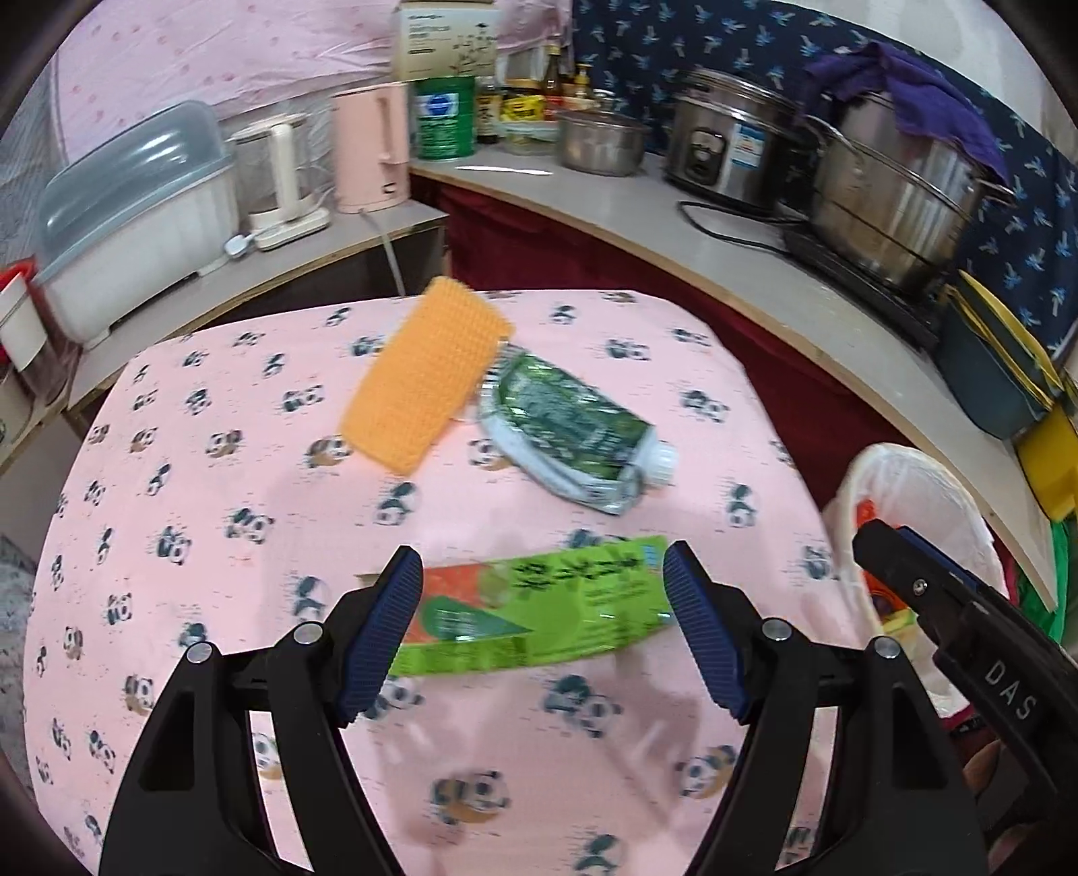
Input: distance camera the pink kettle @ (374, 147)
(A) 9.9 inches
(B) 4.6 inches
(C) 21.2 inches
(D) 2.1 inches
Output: C
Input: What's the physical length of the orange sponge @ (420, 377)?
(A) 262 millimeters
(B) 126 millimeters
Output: B
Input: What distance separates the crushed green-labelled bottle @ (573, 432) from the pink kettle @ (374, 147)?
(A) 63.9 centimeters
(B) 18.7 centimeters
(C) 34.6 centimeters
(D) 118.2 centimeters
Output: A
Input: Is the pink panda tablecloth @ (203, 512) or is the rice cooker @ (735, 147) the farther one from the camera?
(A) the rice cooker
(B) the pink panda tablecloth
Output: A
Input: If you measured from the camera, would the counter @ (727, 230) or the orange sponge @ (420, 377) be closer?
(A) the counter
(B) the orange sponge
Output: B
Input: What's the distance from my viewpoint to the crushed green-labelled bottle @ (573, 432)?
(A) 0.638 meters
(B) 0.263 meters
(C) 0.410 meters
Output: B
